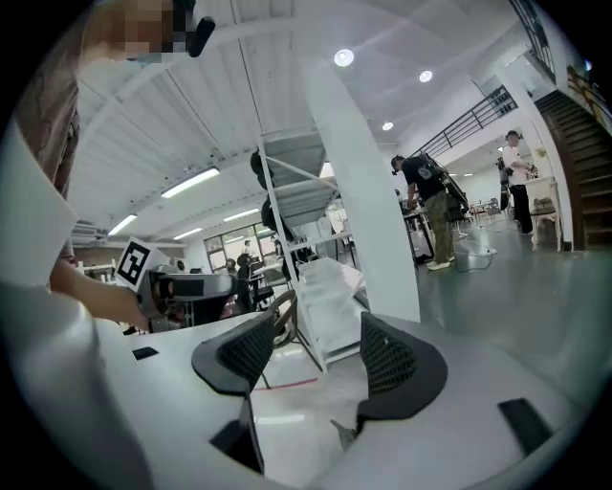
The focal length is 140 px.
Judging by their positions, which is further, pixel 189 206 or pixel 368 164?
pixel 189 206

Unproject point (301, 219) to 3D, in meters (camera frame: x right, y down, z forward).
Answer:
(-0.167, -0.371, 2.192)

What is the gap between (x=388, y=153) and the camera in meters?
5.325

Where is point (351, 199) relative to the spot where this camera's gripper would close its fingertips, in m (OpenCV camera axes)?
(0.227, -0.303, 0.676)

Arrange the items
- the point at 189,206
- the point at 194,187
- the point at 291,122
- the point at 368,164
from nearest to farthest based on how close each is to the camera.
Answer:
the point at 368,164
the point at 291,122
the point at 194,187
the point at 189,206

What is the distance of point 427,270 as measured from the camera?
154.3cm

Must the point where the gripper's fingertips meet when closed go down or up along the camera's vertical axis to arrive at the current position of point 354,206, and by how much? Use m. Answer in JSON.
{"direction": "up", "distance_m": 0.261}

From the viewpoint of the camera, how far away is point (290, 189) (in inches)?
37.65

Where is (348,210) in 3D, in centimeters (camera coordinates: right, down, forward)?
(21.9, -20.5, 85.3)

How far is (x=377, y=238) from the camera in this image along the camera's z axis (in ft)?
2.394

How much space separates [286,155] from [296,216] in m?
0.857

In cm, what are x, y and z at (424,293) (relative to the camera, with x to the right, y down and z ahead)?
(103.1, 45.9, 110.3)

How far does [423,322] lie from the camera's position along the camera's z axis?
75.9 centimetres

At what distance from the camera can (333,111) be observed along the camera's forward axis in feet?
2.355

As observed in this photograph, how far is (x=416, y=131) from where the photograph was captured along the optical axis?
166.32 inches

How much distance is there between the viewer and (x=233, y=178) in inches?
110.50

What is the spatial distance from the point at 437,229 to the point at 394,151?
6057 mm

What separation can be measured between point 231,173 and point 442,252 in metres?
3.792

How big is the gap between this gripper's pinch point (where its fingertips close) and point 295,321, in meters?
1.043

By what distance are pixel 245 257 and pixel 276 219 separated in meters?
1.096

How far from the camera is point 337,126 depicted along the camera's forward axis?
2.362ft

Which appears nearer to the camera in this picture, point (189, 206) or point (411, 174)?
point (411, 174)

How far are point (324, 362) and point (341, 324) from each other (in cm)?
39.8

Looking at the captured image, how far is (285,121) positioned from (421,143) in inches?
233.39

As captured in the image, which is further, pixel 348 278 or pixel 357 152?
pixel 348 278

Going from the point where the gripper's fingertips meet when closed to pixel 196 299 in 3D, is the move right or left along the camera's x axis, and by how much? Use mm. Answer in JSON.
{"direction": "left", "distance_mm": 130}

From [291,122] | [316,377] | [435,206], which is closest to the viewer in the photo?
[316,377]
